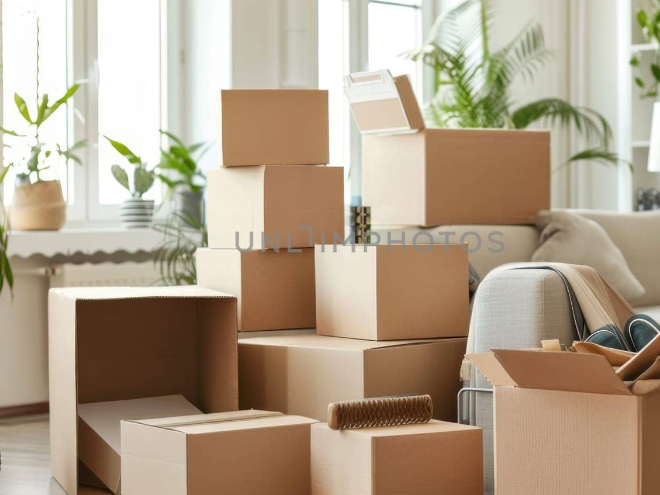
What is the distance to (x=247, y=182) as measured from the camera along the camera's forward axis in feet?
10.3

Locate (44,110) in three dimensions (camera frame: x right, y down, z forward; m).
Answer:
(-0.98, -0.47, 4.01)

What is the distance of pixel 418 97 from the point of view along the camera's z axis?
5.69 meters

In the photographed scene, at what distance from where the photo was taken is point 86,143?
4.53 m

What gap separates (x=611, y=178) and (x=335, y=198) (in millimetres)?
3055

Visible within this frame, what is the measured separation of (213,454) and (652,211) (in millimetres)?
2512

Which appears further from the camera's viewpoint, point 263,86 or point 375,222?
point 263,86

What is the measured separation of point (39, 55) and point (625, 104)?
277cm

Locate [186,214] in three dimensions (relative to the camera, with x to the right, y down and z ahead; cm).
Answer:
(-53, -12, 428)

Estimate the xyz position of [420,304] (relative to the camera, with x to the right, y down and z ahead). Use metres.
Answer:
(0.23, 0.14, 2.91)

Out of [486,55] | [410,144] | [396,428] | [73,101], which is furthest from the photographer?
[486,55]

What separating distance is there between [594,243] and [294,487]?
62.4 inches

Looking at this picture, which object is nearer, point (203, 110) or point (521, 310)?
point (521, 310)

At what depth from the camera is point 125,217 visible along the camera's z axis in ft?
14.7

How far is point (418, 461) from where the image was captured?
94.8 inches

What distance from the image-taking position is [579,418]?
222 cm

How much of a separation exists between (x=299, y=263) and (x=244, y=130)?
40 centimetres

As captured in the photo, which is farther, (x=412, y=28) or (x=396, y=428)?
(x=412, y=28)

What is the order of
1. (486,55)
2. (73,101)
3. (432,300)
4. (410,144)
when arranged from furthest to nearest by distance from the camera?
(486,55) → (73,101) → (410,144) → (432,300)

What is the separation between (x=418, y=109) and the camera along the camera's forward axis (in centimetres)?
350

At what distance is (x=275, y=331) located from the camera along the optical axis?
3.19 meters

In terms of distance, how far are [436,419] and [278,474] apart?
389 mm

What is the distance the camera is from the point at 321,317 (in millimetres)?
3101
